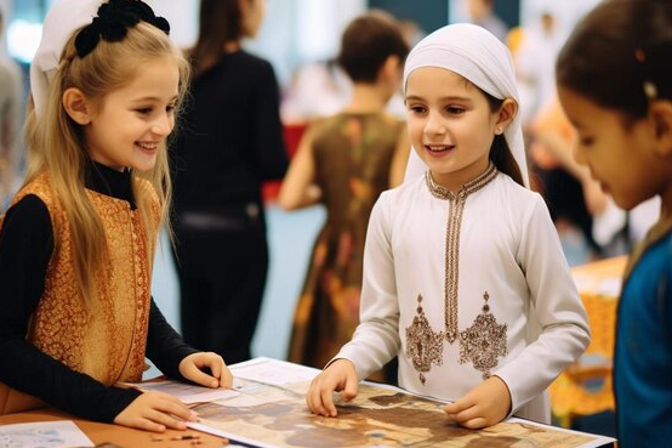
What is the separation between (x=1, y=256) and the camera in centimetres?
185

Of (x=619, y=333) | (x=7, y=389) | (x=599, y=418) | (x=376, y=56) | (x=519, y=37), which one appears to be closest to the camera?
(x=619, y=333)

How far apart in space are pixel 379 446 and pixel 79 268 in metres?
0.67

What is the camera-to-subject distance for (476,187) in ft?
6.85

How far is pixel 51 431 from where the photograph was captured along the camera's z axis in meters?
1.73

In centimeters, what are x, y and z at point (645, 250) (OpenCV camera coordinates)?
(41, 4, 136)

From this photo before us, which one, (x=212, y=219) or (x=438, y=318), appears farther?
(x=212, y=219)

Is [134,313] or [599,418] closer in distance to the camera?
[134,313]

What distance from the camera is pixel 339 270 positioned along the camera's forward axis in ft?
12.7

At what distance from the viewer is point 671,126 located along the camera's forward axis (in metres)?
1.29

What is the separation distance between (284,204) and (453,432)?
2328 millimetres

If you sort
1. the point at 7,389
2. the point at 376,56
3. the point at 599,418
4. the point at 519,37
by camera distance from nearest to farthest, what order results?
1. the point at 7,389
2. the point at 376,56
3. the point at 599,418
4. the point at 519,37

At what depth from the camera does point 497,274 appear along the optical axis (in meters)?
2.02

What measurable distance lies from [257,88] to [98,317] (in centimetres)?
200

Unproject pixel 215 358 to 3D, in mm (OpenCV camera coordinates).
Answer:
(-246, 274, 2065)

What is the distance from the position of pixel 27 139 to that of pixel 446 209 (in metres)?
0.87

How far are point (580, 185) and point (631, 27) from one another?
6.72 metres

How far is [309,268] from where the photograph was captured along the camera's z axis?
3969mm

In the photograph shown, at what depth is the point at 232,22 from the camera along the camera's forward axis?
12.6ft

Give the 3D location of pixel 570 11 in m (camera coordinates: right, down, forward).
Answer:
(3.10, -2.80, 13.37)

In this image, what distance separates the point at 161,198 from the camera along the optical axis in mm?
2197

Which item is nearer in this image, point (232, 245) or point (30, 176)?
point (30, 176)

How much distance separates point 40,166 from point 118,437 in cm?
57
